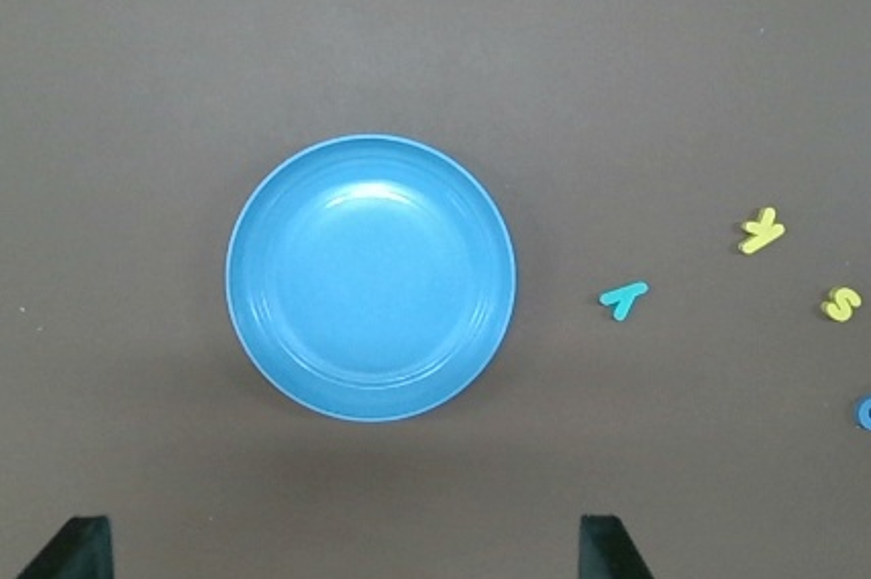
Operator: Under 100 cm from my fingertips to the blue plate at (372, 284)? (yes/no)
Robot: Yes.
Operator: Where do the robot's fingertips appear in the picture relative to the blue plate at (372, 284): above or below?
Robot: Below.
